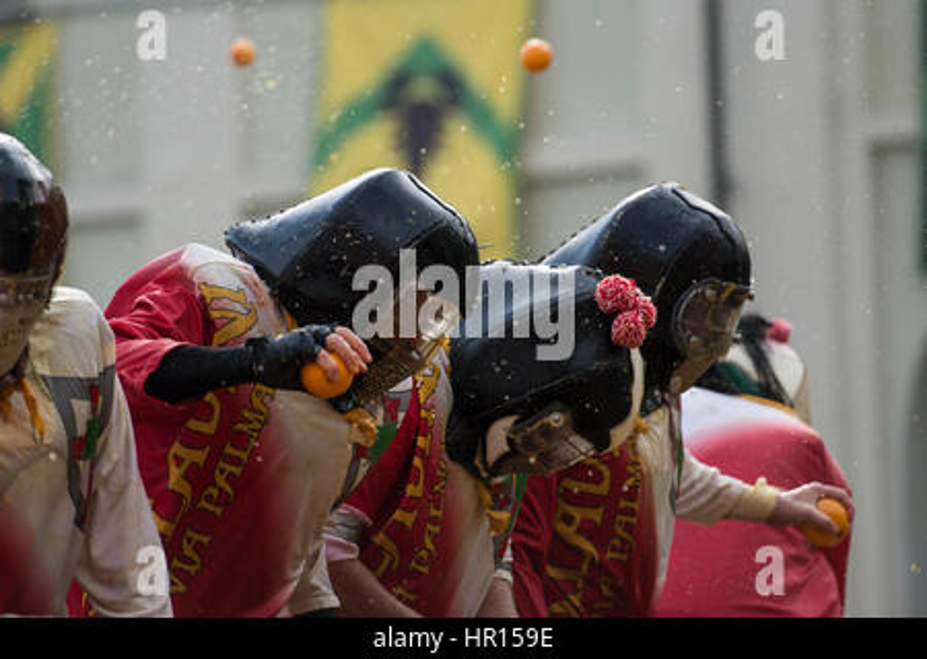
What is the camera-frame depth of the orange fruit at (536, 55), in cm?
1921.9
